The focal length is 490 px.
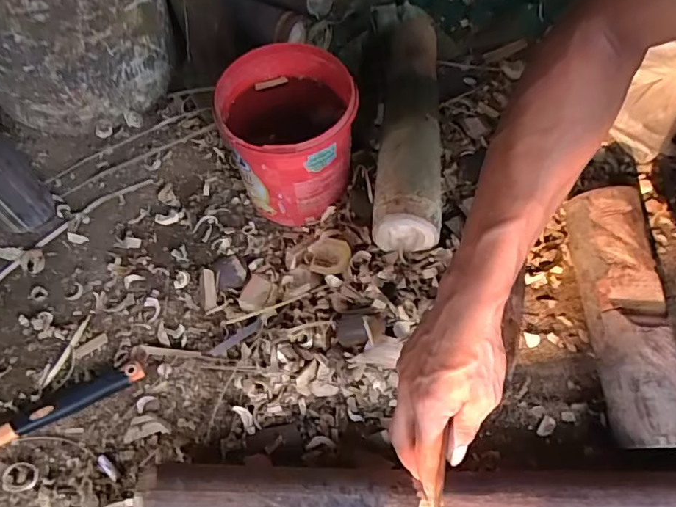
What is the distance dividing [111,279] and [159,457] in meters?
0.209

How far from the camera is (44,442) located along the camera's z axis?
487 millimetres

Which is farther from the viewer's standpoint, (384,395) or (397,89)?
(397,89)

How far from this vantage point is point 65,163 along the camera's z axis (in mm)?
636

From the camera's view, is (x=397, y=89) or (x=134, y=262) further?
(x=397, y=89)

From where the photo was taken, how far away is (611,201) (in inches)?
21.89

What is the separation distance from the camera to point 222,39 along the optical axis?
612mm

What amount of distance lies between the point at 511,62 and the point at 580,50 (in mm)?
443

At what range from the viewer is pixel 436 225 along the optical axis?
0.515 m

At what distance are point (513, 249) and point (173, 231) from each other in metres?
0.408

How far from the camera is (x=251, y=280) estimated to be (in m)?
0.563

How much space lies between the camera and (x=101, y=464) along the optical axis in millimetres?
474

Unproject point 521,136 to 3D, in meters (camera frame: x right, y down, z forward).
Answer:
(0.133, -0.085, 0.365)

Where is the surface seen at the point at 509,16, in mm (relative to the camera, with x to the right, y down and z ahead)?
(267, -370, 787)

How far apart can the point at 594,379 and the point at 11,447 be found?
1.984ft

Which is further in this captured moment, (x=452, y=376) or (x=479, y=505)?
(x=479, y=505)

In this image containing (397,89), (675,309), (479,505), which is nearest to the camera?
(479,505)

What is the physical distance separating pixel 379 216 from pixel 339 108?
0.415 feet

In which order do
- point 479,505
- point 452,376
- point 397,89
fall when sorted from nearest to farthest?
point 452,376
point 479,505
point 397,89

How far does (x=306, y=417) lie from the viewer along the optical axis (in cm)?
48.9

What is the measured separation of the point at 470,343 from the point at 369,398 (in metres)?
0.179

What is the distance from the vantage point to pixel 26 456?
18.91 inches

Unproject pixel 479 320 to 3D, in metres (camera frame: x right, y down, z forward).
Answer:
(0.101, 0.048, 0.356)
